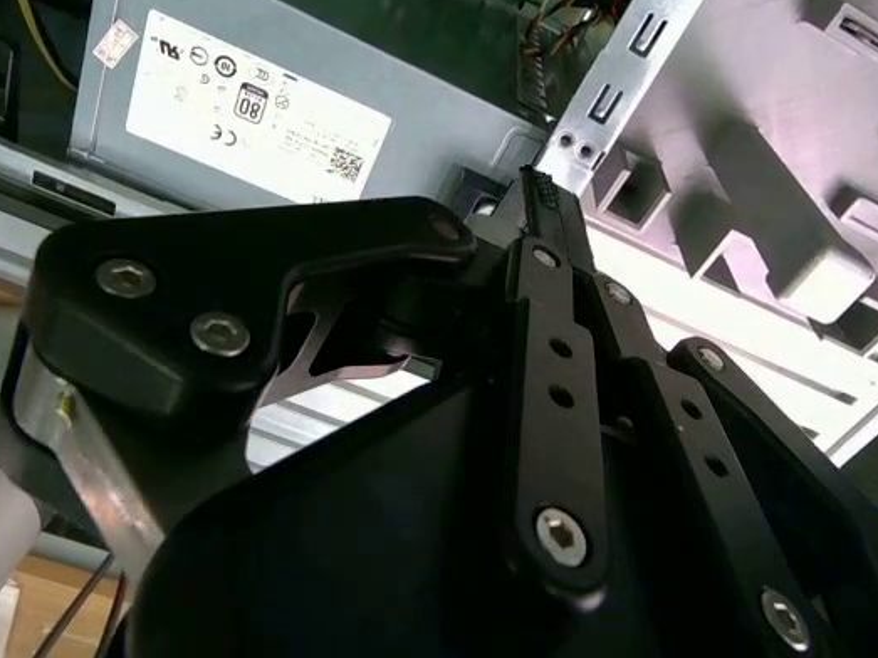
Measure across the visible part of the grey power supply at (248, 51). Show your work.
Real size ~ 16.1 cm
Edges: (85, 59), (516, 38)
Size in pixels = sqrt((516 - 85)**2 + (59 - 38)**2) = 432 px
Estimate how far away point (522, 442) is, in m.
0.075
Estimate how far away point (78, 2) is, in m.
0.338
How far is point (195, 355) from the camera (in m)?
0.073
